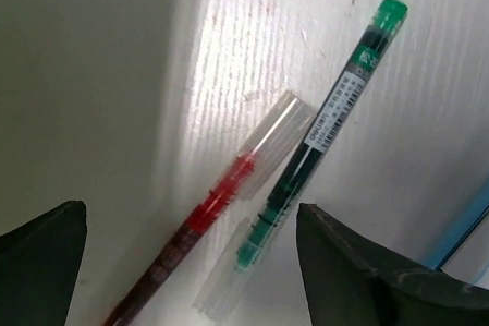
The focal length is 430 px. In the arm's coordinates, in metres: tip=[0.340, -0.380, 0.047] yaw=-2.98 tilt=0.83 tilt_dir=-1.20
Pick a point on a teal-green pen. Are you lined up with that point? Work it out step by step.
Teal-green pen: pixel (220, 293)
Spot straight below the gripper: (205, 201)
Gap right in the picture ≈ 0.006 m
Gap up in the picture ≈ -0.040 m
Picture right, in the arm's axes = (cos(yaw), sin(yaw)) = (cos(-2.98), sin(-2.98)) = (-0.987, -0.161)
Picture up, in the arm's axes = (-sin(yaw), cos(yaw)) = (0.161, -0.987)
Move = gap right × picture right + gap up × picture up = 0.006 × (-0.987, -0.161) + (-0.040) × (0.161, -0.987) = (-0.012, 0.039) m
Goal = tip + move = (0.340, -0.380) + (-0.012, 0.039) = (0.328, -0.341) m
Length of the move = √((-0.012)² + 0.039²) = 0.041 m
Lined up (within 0.02 m)? 0.041 ≥ 0.02, so no
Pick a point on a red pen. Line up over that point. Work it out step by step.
Red pen: pixel (264, 149)
Spot straight below the gripper: (205, 201)
Gap right in the picture ≈ 0.024 m
Gap up in the picture ≈ 0.020 m
Picture right, in the arm's axes = (cos(yaw), sin(yaw)) = (cos(-2.98), sin(-2.98)) = (-0.987, -0.161)
Picture up, in the arm's axes = (-sin(yaw), cos(yaw)) = (0.161, -0.987)
Move = gap right × picture right + gap up × picture up = 0.024 × (-0.987, -0.161) + 0.020 × (0.161, -0.987) = (-0.020, -0.024) m
Goal = tip + move = (0.340, -0.380) + (-0.020, -0.024) = (0.320, -0.404) m
Length of the move = √((-0.020)² + (-0.024)²) = 0.031 m
Lined up already (within 0.02 m)? 0.031 ≥ 0.02, so no
